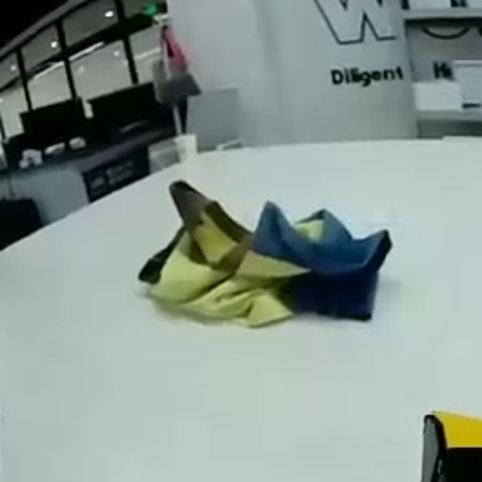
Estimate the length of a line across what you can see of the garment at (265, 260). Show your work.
True size ≈ 10.6 cm
Endpoints: (253, 324), (276, 208)
Size in pixels = √((276 − 253)² + (324 − 208)²) = 118 px
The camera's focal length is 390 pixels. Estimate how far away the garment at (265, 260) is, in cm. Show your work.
Depth = focal length × true size / size in pixels = 390 × 10.6 / 118 = 35.0 cm
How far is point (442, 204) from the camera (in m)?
0.50
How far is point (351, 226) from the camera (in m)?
0.49
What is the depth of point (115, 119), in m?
3.20
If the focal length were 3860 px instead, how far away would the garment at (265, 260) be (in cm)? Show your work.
Depth = focal length × true size / size in pixels = 3860 × 10.6 / 118 = 346.7 cm
